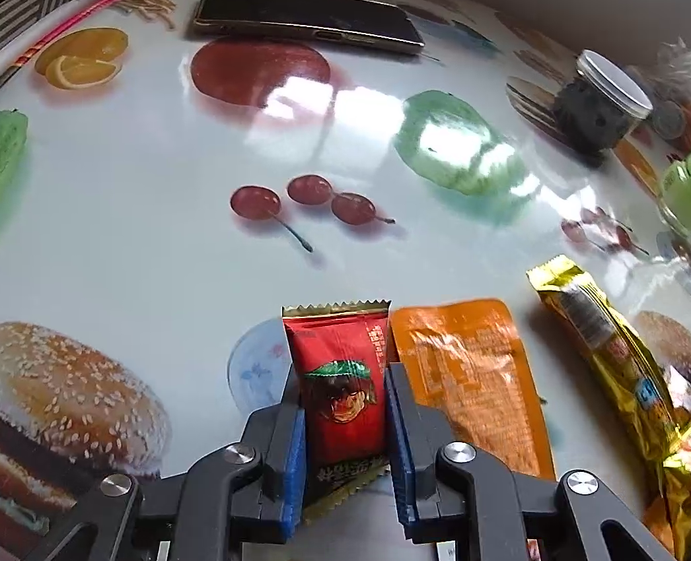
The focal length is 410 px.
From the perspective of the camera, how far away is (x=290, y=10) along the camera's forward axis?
0.783 ft

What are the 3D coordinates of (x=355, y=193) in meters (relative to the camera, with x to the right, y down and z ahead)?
(0.004, -0.039, 0.178)

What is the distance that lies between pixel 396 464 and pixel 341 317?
4.2cm

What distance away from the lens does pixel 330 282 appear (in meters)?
0.154

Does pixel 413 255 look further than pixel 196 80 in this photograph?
No

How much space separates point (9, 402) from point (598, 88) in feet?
1.221

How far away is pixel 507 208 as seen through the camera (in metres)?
0.200

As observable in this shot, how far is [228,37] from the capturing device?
0.721ft

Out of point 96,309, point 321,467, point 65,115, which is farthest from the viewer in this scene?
point 65,115

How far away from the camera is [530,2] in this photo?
0.385 metres

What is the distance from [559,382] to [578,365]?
0.67 inches

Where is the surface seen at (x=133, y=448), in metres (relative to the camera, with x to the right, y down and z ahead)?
(-0.067, 0.053, 0.108)

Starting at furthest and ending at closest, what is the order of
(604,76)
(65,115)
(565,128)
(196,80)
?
(565,128) → (604,76) → (196,80) → (65,115)

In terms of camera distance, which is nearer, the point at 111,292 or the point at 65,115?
the point at 111,292

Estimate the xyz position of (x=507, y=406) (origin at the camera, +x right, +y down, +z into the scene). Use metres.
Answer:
(0.060, 0.047, 0.137)

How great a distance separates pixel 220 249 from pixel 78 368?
6.9 centimetres

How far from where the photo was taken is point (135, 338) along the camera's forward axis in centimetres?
12.5

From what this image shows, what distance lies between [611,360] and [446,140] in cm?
14.6

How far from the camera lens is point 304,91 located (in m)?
0.207

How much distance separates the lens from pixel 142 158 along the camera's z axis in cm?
16.0

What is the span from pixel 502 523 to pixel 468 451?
0.071ft

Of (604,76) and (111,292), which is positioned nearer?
(111,292)

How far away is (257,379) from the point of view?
0.425 feet
